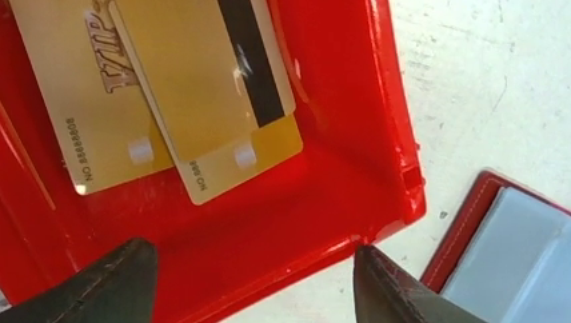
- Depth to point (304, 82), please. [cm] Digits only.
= 22.4
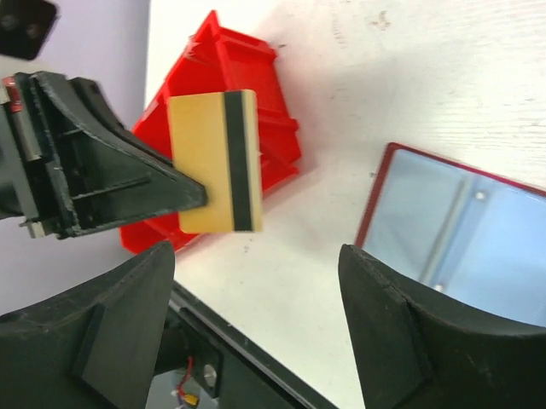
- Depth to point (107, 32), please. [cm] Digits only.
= 68.7
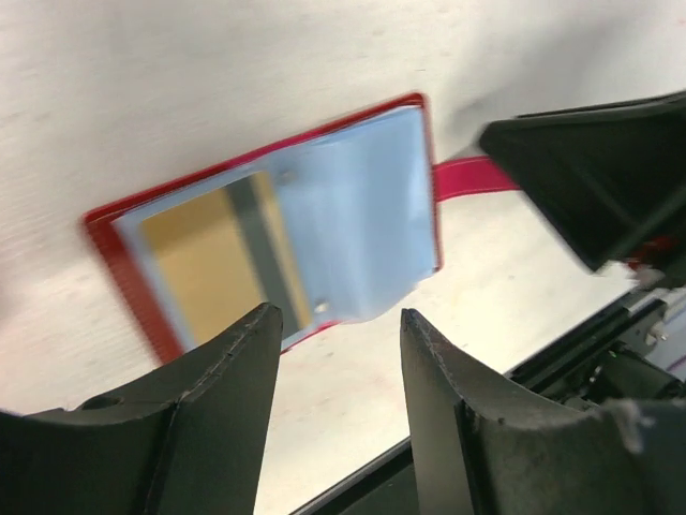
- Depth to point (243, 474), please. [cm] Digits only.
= 10.4
